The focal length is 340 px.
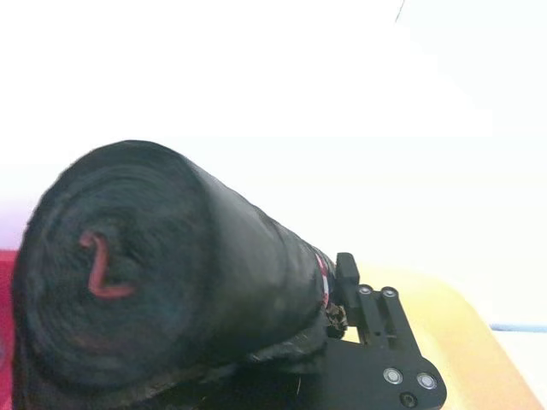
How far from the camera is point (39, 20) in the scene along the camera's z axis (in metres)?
0.24

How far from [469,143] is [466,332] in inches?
6.90

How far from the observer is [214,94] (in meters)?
0.26

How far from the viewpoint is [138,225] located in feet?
0.20

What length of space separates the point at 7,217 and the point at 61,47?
0.18 meters

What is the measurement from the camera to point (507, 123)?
264mm

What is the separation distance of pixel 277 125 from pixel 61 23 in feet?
0.56

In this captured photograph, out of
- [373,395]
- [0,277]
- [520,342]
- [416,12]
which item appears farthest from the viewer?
[520,342]

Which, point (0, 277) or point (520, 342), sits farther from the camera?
point (520, 342)

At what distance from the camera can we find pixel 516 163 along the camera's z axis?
11.34 inches

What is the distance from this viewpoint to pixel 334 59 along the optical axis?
241 mm

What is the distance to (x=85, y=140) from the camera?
284 mm

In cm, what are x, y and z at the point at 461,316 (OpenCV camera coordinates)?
(18.1, 10.9, 32.3)

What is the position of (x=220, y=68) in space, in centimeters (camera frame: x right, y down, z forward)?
(-4.1, -10.2, 25.0)

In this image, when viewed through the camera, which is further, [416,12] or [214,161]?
[214,161]

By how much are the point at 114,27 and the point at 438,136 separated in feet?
0.85

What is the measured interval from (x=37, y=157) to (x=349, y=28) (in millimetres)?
278

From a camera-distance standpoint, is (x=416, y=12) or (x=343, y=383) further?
(x=416, y=12)

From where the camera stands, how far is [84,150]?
290 mm

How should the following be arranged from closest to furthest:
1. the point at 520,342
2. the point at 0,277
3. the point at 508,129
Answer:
1. the point at 508,129
2. the point at 0,277
3. the point at 520,342

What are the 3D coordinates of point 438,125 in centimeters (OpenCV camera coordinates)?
(13.1, -6.4, 26.7)

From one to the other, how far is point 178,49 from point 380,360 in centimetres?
23.7

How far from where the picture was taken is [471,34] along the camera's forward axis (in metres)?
0.22
